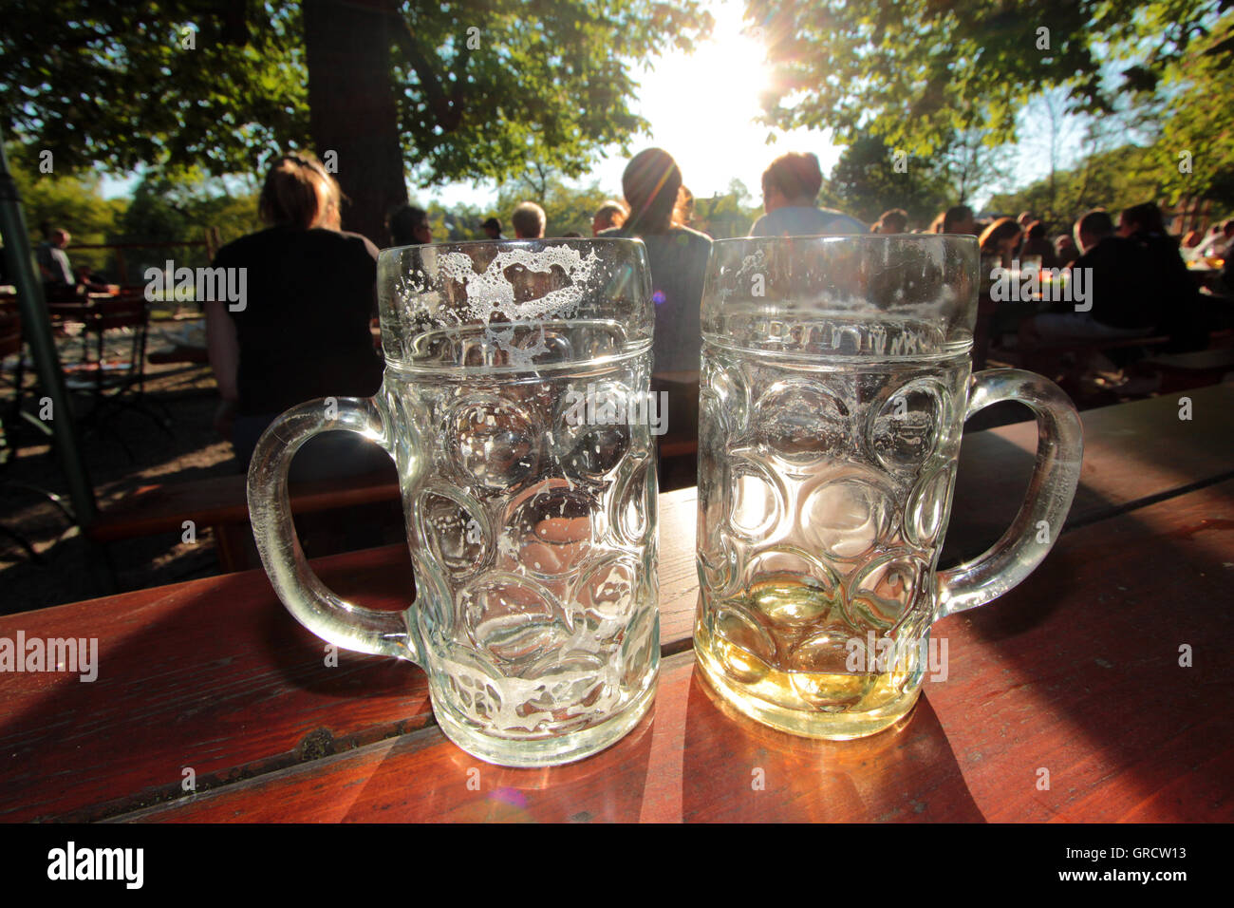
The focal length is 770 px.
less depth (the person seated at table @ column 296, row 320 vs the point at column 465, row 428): The point at column 465, row 428
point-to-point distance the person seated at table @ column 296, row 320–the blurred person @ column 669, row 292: 99.9 cm
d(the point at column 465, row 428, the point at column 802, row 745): 33.7 cm
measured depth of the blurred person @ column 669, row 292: 220.9 cm
